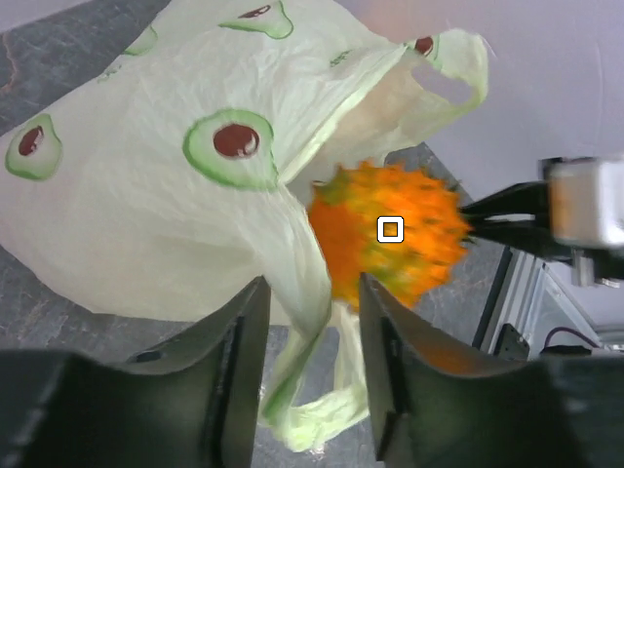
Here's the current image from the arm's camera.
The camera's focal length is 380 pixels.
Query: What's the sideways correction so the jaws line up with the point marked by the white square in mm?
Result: 42 millimeters right
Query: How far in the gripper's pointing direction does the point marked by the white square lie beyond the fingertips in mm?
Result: approximately 55 millimeters
